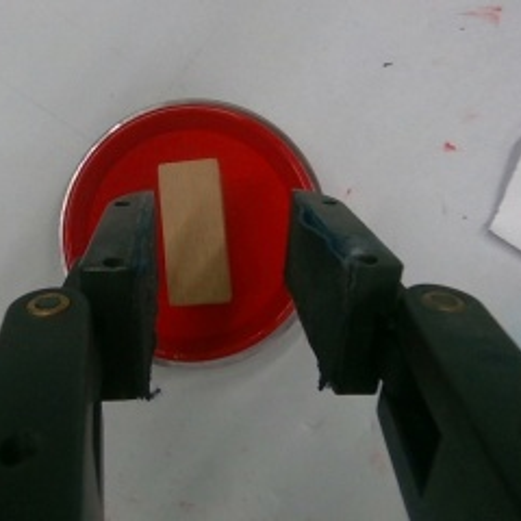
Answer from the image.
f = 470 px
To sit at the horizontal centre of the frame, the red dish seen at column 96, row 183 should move right.
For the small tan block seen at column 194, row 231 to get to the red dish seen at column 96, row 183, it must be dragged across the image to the left.
